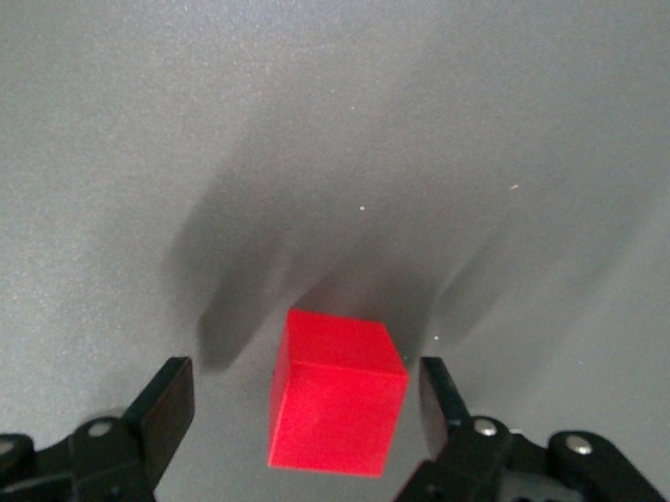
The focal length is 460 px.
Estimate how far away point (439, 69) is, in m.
0.15
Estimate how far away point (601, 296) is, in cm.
17.0
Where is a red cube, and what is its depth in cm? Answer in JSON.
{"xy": [340, 379], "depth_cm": 12.7}
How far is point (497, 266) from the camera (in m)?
0.16
